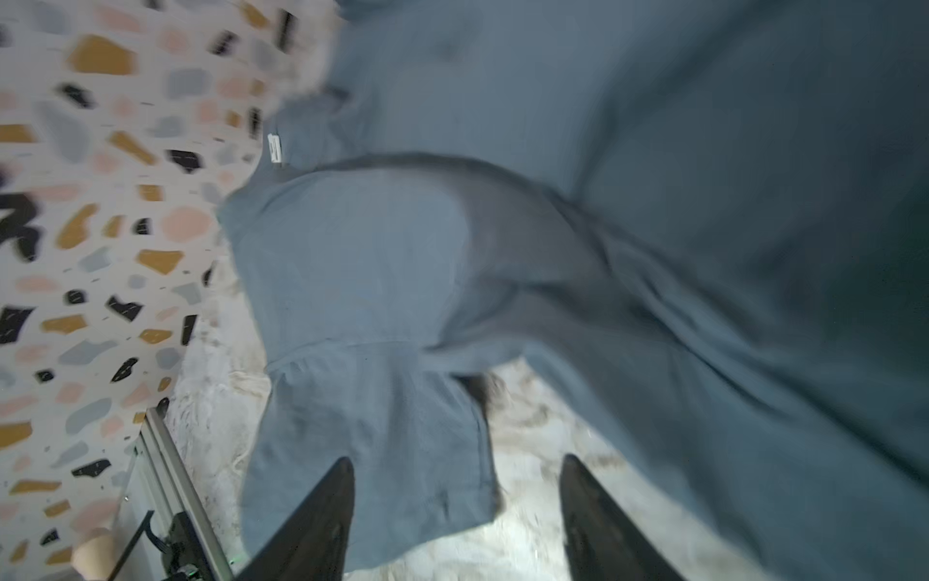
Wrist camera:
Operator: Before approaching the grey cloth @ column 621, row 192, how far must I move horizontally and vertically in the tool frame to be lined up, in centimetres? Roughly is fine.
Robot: 11 cm right, 4 cm up
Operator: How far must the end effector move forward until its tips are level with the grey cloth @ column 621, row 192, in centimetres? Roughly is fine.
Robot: Around 15 cm
